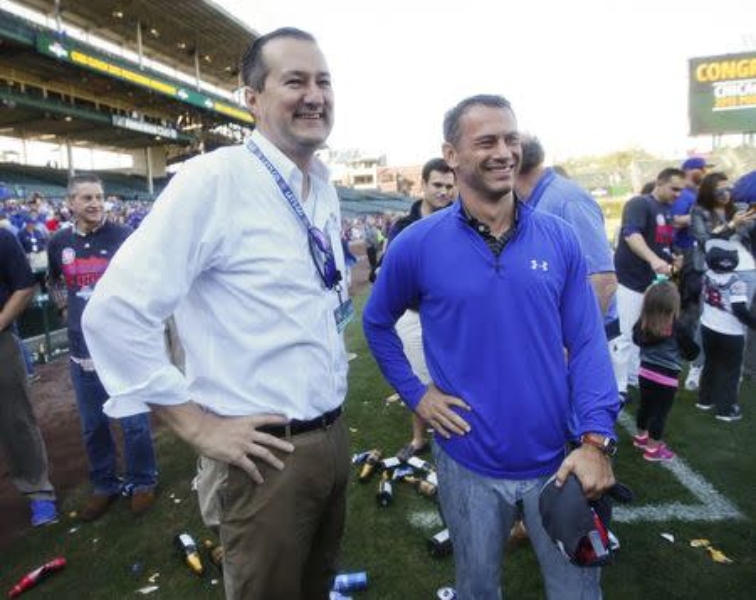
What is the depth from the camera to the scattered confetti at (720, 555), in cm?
312.9
